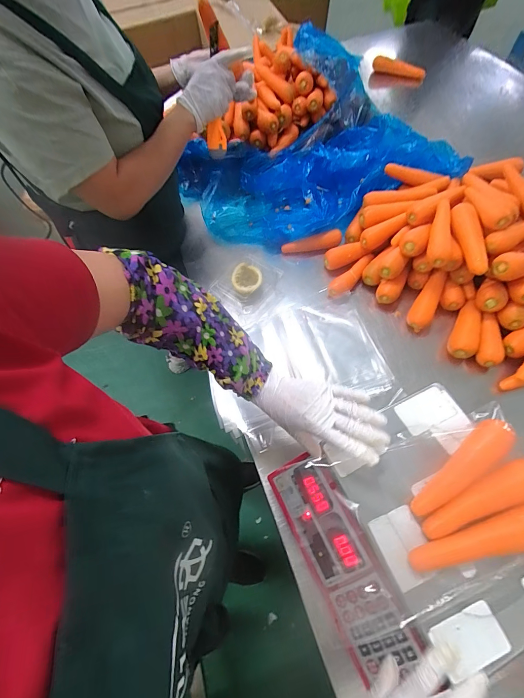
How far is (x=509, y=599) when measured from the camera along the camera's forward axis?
377 mm

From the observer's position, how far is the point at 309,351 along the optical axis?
2.127ft

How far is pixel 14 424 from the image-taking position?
181 mm

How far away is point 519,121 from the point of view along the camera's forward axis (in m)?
1.326

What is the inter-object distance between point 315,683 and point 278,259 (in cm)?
127.8

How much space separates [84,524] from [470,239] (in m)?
0.736

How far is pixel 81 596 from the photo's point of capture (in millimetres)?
177

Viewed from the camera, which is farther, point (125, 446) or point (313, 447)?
point (313, 447)

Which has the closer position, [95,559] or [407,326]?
[95,559]

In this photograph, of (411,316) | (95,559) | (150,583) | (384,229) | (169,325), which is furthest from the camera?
(384,229)

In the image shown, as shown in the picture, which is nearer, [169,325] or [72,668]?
[72,668]

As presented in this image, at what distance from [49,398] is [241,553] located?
1192mm

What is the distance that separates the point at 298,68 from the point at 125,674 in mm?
1498

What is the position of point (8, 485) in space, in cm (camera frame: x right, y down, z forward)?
(-13.7, 7.4, 17.2)

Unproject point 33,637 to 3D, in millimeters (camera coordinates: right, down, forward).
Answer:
(-111, 140, 154)

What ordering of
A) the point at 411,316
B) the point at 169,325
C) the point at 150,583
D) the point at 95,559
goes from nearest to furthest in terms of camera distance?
1. the point at 95,559
2. the point at 150,583
3. the point at 169,325
4. the point at 411,316

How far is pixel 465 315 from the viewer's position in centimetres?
65.0

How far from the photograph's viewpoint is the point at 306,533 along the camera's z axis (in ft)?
1.531

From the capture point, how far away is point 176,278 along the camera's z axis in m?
0.371

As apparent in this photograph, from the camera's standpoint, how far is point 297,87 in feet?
3.315

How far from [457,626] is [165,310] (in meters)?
0.491

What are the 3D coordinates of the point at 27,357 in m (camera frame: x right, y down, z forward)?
(-0.151, 0.005, 0.205)

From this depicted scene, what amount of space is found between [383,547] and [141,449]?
1.112ft
